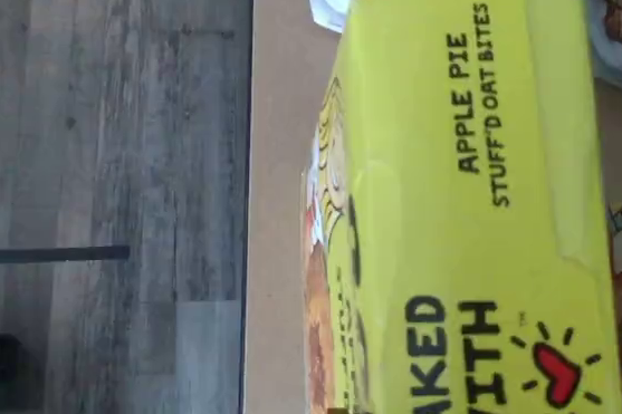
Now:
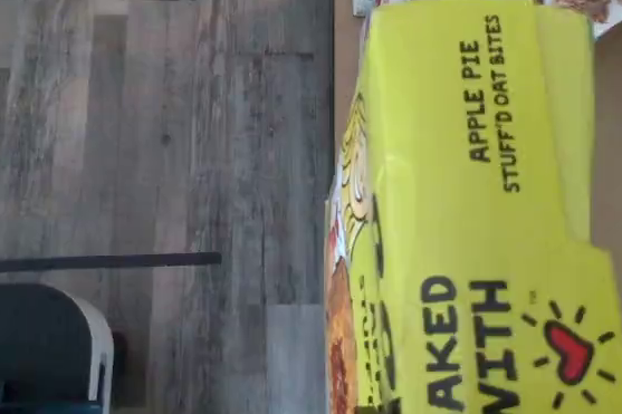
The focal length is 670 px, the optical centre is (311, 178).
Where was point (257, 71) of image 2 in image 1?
[173, 51]
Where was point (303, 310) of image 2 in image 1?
[217, 308]
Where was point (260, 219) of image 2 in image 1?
[173, 209]
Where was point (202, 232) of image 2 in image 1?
[109, 224]
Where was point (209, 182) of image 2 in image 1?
[118, 170]
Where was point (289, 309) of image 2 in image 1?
[202, 306]
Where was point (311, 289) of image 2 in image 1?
[226, 285]
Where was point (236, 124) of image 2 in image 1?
[149, 107]
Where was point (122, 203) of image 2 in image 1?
[21, 192]
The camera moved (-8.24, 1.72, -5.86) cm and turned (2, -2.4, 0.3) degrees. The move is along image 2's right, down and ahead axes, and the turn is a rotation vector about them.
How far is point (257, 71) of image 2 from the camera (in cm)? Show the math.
In image 1: (173, 51)
Lens distortion: small
With the camera's turn undone = (173, 51) rotated by (-2, 2.4, -0.3) degrees = (202, 77)
Disparity in x = 202 − 257 = -55 px
Pixels from centre = 202 − 311 = -109 px
Depth = (focal length × move right − pixels from centre × move ahead) ÷ disparity = (670 × (-8.24) − (-109) × (-5.86)) ÷ (-55) = (-5520.8 − 638.74) ÷ (-55) = -6159.54 ÷ (-55) = 112.0 cm
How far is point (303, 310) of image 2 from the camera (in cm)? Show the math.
In image 1: (217, 308)
Lens distortion: small
With the camera's turn undone = (217, 308) rotated by (-2, 2.4, -0.3) degrees = (246, 332)
Disparity in x = 246 − 303 = -57 px
Pixels from centre = 246 − 311 = -65 px
Depth = (focal length × move right − pixels from centre × move ahead) ÷ disparity = (670 × (-8.24) − (-65) × (-5.86)) ÷ (-57) = (-5520.8 − 380.9) ÷ (-57) = -5901.7 ÷ (-57) = 103.5 cm
